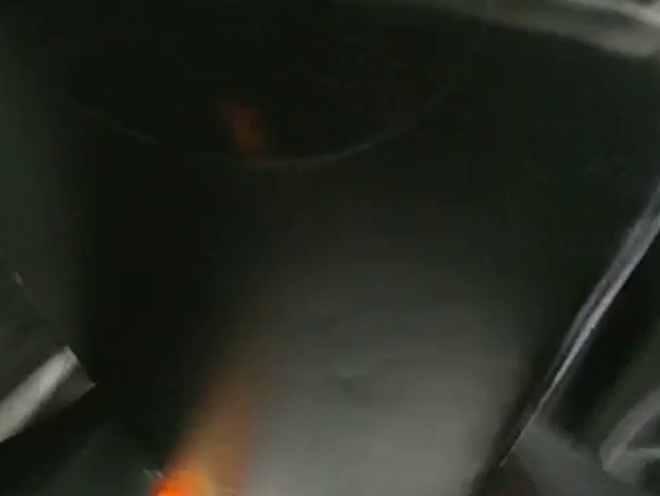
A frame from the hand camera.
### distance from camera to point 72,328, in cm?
8.8 centimetres

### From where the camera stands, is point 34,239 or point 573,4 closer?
point 573,4

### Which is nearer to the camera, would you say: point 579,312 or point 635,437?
point 579,312

